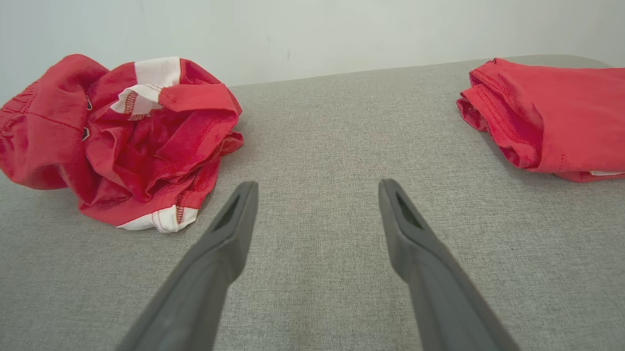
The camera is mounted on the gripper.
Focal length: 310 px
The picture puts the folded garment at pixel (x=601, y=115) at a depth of 0.215 metres.
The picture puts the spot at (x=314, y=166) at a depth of 0.261 metres.
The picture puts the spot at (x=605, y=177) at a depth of 0.200 metres.
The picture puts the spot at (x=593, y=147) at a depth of 0.189 metres.
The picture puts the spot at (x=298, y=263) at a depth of 0.195 metres.
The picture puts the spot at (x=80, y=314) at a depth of 0.198 metres.
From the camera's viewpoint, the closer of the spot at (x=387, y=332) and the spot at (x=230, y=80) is the spot at (x=387, y=332).
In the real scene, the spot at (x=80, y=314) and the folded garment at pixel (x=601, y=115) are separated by 0.398 metres, point to point.
